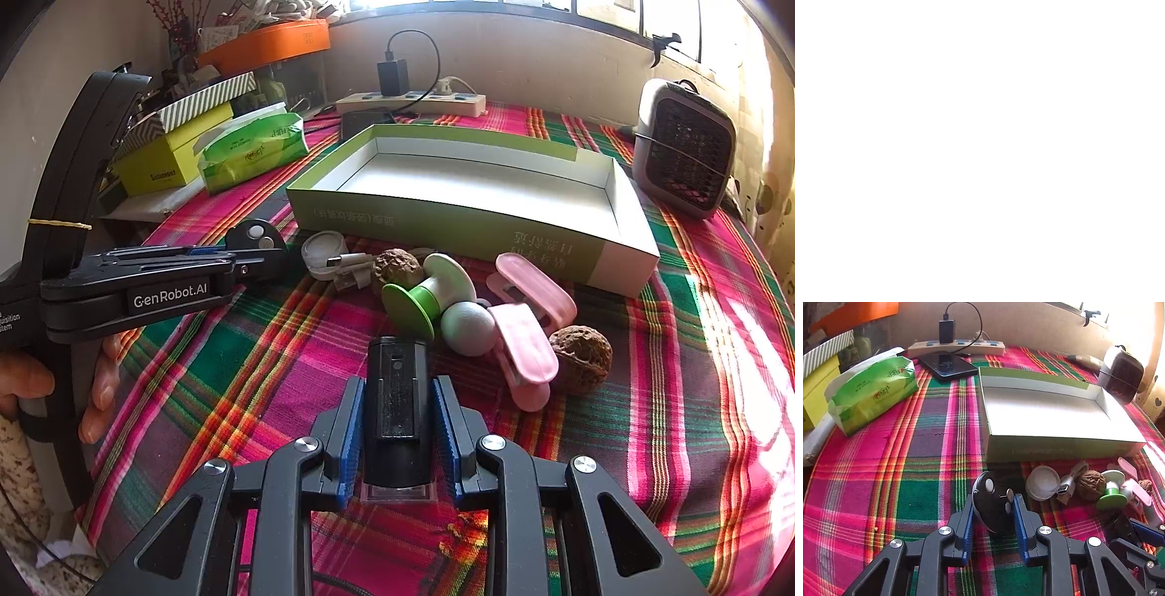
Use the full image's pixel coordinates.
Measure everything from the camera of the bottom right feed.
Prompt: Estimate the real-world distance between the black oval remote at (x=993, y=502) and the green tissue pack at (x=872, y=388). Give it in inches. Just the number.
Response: 8

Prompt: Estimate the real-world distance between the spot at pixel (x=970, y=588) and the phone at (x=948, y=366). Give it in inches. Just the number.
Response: 13

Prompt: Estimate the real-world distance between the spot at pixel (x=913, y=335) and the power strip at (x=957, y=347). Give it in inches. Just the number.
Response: 9

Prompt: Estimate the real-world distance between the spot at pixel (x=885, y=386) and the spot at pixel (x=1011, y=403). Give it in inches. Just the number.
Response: 7

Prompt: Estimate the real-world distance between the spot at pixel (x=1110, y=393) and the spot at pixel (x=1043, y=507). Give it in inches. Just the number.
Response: 13

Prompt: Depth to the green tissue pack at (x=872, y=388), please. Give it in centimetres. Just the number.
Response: 17

